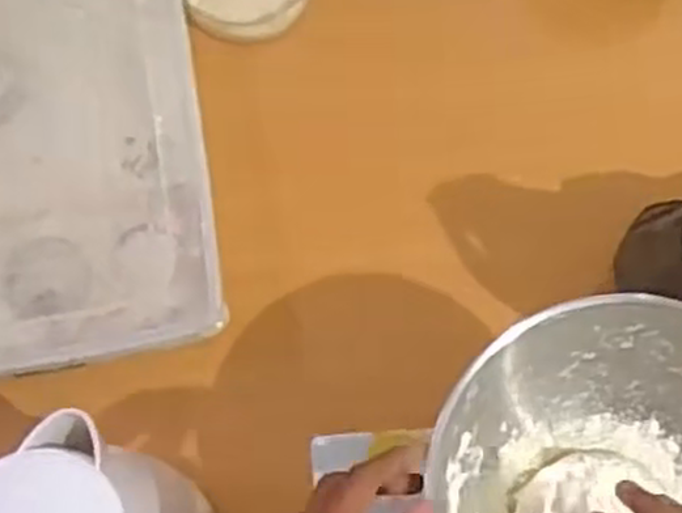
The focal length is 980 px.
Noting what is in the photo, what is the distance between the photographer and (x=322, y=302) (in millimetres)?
777

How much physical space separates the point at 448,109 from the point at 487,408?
0.48m

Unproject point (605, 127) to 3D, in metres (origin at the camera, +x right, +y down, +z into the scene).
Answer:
(0.255, -0.123, 0.951)

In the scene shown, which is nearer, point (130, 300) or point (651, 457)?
point (651, 457)

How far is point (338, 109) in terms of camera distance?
96.8cm

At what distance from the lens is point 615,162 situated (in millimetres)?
956

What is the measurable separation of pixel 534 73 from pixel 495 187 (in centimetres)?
21.2

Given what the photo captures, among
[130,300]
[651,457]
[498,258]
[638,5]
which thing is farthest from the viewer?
[638,5]

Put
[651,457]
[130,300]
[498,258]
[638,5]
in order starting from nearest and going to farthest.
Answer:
[651,457] → [130,300] → [498,258] → [638,5]

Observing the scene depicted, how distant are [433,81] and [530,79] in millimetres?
94

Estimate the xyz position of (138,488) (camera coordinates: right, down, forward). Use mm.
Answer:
(-116, 133, 553)

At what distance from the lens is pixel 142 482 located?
22.25 inches

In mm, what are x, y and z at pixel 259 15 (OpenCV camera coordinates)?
(-66, -196, 823)

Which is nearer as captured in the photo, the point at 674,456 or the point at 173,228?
the point at 674,456

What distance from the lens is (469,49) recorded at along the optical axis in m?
0.97

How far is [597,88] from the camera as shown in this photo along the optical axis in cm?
94.4

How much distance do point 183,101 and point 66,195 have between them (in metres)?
0.12

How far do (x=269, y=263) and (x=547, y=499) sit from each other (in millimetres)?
315

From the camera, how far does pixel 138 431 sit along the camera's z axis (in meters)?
0.72

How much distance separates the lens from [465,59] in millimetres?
971

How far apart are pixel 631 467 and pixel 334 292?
0.29m

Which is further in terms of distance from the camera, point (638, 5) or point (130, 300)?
point (638, 5)

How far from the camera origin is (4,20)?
781 millimetres
